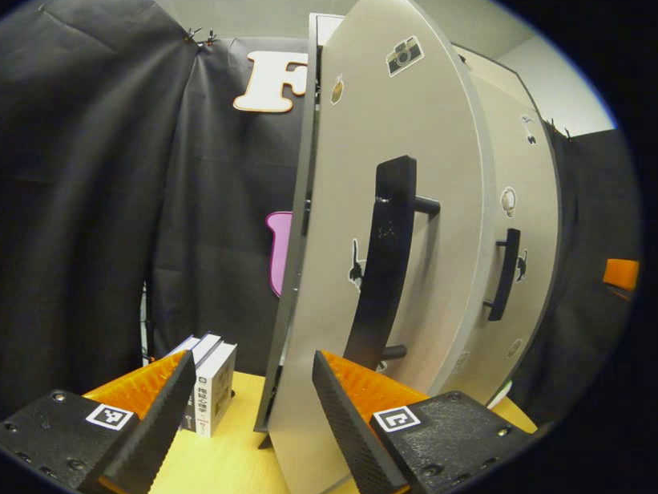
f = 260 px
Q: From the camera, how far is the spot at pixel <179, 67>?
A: The range from the camera to the spot at pixel <179, 67> is 19.4 inches.
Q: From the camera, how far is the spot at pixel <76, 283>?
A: The range from the camera to the spot at pixel <76, 283> is 11.6 inches.
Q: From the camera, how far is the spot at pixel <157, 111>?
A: The range from the camera to the spot at pixel <157, 111> is 18.0 inches.
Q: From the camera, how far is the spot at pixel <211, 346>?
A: The range from the camera to the spot at pixel <211, 346> is 17.5 inches.
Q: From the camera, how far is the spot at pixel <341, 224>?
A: The range from the camera to the spot at pixel <341, 224> is 9.8 inches.
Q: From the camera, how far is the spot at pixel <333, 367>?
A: The range from the camera to the spot at pixel <333, 367> is 5.0 inches.
